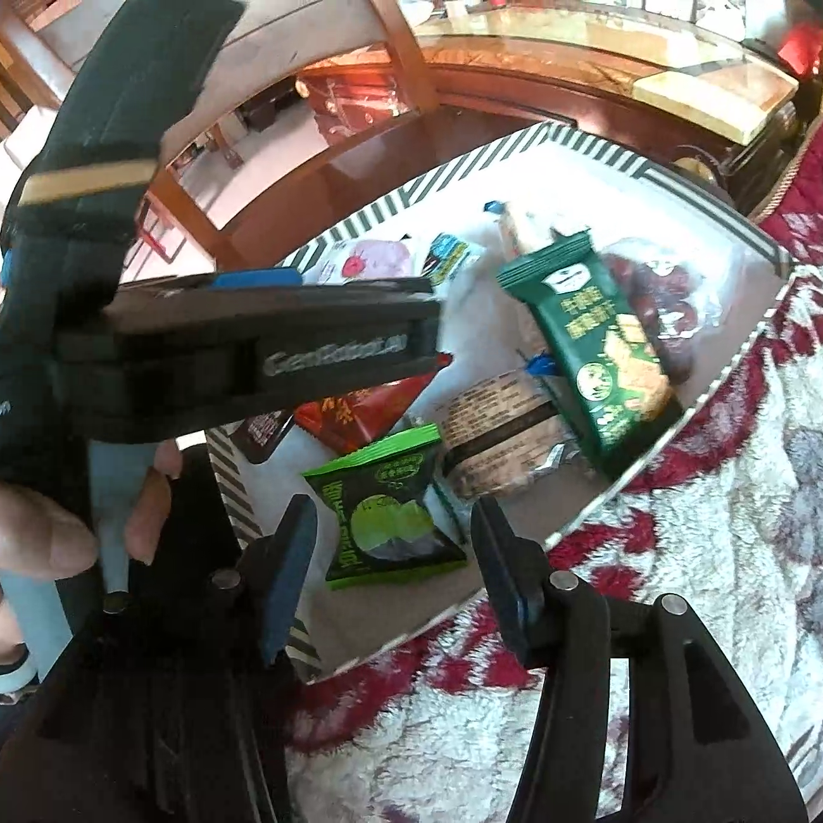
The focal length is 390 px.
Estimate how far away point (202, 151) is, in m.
2.017
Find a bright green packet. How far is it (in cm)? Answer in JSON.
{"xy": [391, 541], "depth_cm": 14.2}
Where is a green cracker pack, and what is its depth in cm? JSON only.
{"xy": [616, 401], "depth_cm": 13.0}
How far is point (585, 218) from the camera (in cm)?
21.4
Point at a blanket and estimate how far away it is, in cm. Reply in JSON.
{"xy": [413, 735], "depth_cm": 13.4}
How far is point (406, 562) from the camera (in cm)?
14.4
